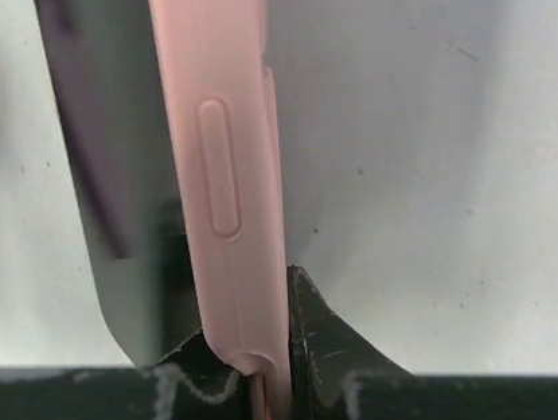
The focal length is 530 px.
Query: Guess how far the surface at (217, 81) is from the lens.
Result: 6.4 cm
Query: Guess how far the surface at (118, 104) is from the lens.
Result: 13.7 cm
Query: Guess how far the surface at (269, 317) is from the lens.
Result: 7.8 cm
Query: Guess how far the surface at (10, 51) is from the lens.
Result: 16.1 cm
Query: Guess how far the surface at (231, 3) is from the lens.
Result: 6.1 cm
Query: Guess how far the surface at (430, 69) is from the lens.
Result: 12.0 cm
